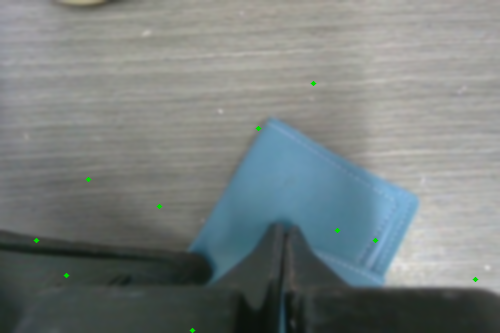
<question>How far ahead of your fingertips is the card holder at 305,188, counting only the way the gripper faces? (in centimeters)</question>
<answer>Looks like 1.5 centimeters.</answer>
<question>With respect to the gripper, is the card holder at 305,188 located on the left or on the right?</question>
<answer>It's right for the card holder at 305,188.</answer>
